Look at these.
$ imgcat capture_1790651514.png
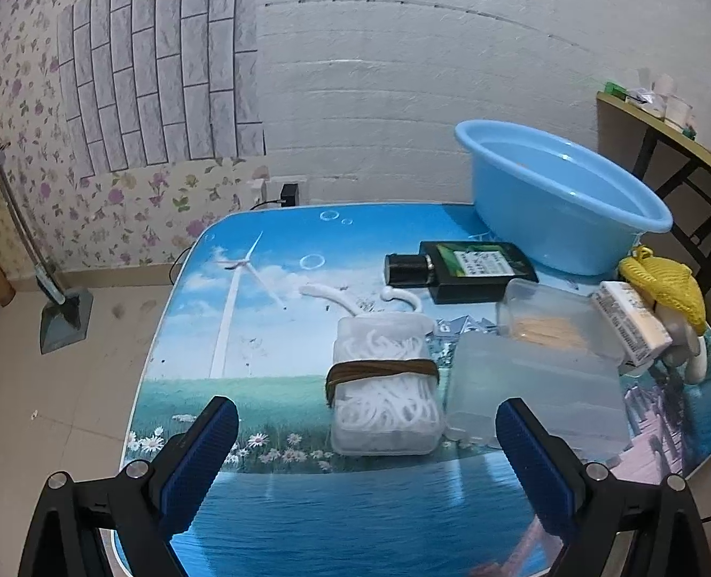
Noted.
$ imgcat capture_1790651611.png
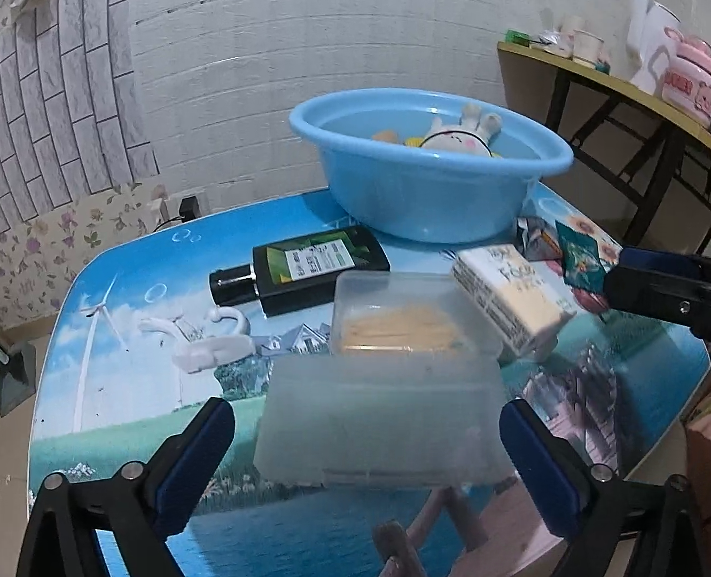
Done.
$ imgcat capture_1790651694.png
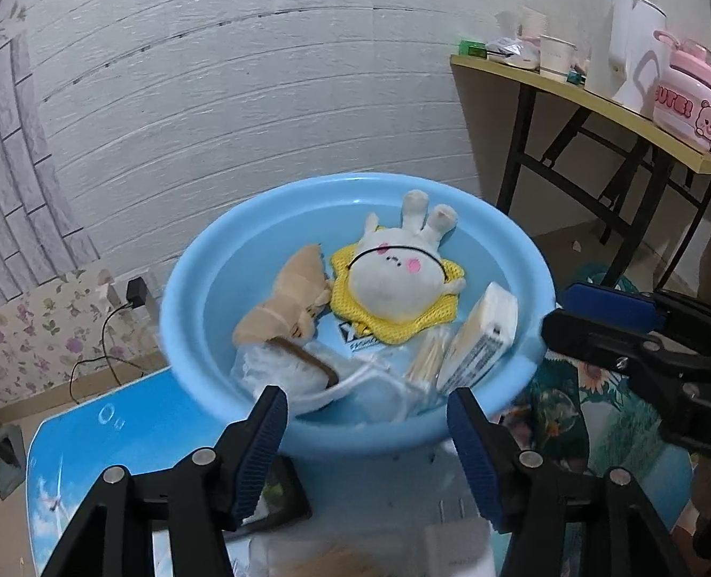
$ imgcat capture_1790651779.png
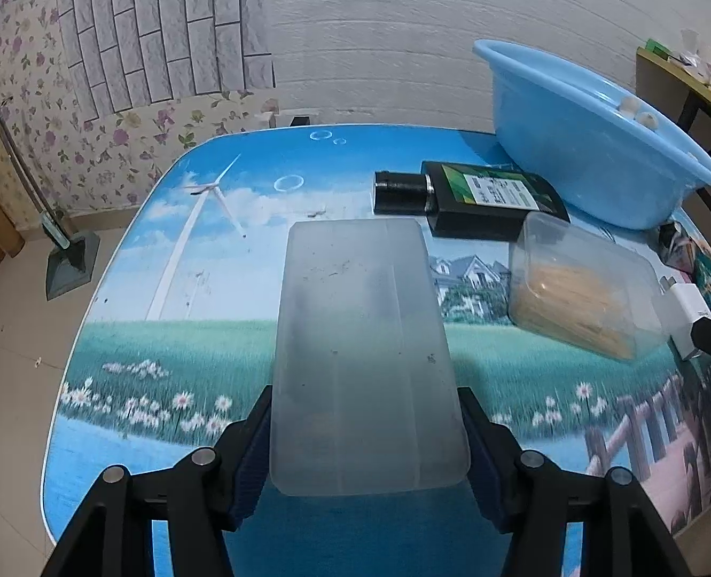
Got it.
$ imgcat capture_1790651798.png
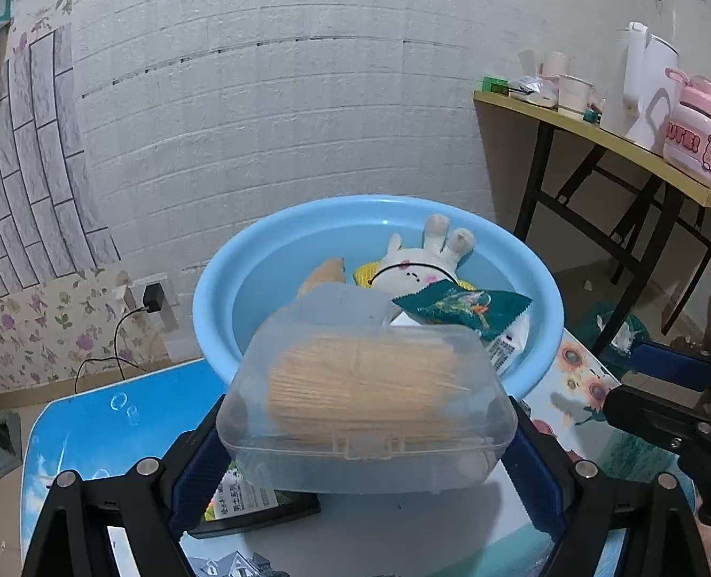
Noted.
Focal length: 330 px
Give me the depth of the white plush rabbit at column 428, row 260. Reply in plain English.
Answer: The white plush rabbit at column 428, row 260 is at a depth of 28 cm.
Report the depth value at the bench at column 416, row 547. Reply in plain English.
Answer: The camera sees the bench at column 416, row 547 at a depth of 15 cm.
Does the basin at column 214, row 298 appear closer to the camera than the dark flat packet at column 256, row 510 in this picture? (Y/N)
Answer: N.
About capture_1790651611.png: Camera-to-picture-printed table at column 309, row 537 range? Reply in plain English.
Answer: The picture-printed table at column 309, row 537 sits 12 cm from the camera.
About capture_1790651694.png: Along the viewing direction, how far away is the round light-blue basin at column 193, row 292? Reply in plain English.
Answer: Along the camera's viewing axis, the round light-blue basin at column 193, row 292 is 21 cm out.
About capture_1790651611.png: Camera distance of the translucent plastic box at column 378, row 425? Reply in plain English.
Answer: The camera depth at the translucent plastic box at column 378, row 425 is 13 cm.
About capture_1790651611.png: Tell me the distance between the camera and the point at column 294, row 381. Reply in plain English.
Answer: The camera is separated from the point at column 294, row 381 by 14 cm.
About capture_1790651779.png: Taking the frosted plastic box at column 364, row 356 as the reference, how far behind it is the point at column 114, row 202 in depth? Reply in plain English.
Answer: How much farther the point at column 114, row 202 is than the frosted plastic box at column 364, row 356 from the camera: 84 cm.
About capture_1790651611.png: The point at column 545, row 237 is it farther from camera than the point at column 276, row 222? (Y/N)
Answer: N.
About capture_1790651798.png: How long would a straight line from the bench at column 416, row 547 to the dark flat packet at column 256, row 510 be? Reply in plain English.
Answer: A string stretched from the bench at column 416, row 547 to the dark flat packet at column 256, row 510 would measure 10 cm.
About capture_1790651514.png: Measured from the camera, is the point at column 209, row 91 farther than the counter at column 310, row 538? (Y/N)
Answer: Y.
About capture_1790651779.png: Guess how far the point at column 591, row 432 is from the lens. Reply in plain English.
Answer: Seen from the camera, the point at column 591, row 432 lies at a depth of 11 cm.
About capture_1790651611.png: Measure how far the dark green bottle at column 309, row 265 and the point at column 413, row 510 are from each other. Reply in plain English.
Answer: The segment joining the dark green bottle at column 309, row 265 and the point at column 413, row 510 has a length of 16 cm.
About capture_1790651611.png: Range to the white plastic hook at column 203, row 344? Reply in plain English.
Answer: Measured from the camera, the white plastic hook at column 203, row 344 is 19 cm away.
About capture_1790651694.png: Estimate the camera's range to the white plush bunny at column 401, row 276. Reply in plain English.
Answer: Along the camera's viewing axis, the white plush bunny at column 401, row 276 is 25 cm out.
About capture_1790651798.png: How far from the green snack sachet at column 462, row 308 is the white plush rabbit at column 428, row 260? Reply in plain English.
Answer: The straight-line distance between the white plush rabbit at column 428, row 260 and the green snack sachet at column 462, row 308 is 9 cm.
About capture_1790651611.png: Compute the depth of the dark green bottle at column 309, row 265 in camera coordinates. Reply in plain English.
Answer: The dark green bottle at column 309, row 265 sits 21 cm from the camera.
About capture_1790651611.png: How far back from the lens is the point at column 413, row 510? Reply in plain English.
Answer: The image puts the point at column 413, row 510 at a depth of 12 cm.
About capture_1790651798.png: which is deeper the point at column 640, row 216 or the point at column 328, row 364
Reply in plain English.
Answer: Out of the point at column 640, row 216 and the point at column 328, row 364, the one further from the camera is the point at column 640, row 216.
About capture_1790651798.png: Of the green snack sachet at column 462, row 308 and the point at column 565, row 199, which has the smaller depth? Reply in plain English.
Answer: Comparing the green snack sachet at column 462, row 308 with the point at column 565, row 199, the nearer to the camera is the green snack sachet at column 462, row 308.
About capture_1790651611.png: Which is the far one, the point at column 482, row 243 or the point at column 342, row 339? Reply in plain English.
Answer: Measured from the camera, the farther of the point at column 482, row 243 and the point at column 342, row 339 is the point at column 482, row 243.
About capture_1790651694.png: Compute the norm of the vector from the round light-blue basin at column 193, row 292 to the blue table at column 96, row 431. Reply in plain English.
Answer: The Euclidean distance from the round light-blue basin at column 193, row 292 to the blue table at column 96, row 431 measures 18 cm.
